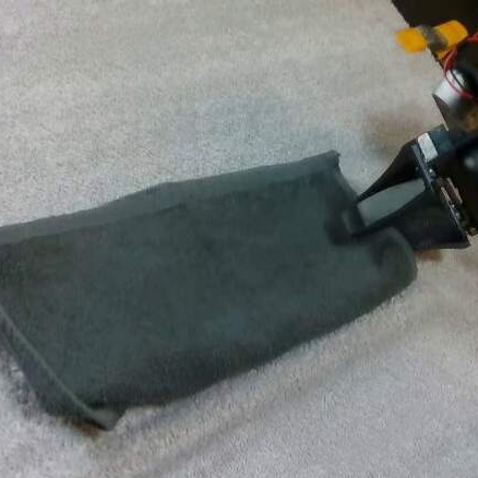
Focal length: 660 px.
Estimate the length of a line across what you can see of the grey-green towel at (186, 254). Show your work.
Real size ≈ 12.2 cm
Edges: (169, 184), (218, 379)
Size in the image = √((218 − 169)² + (379 − 184)²) = 201 px
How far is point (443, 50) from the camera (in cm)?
67.8
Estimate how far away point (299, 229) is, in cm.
44.0
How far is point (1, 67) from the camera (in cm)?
38.9
